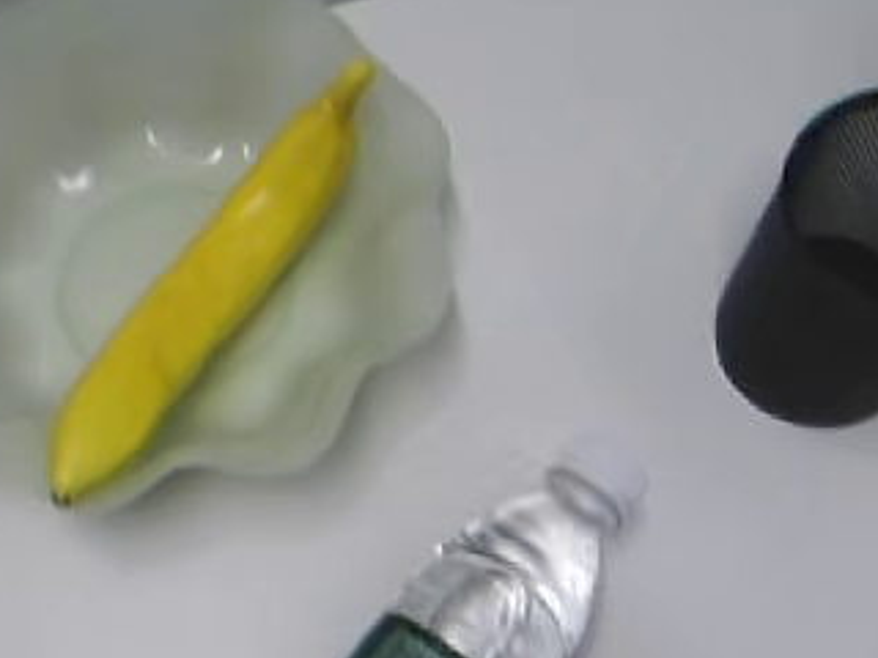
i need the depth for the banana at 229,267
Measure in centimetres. 48 cm
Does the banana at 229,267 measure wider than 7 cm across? No
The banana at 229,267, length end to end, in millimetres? 172 mm
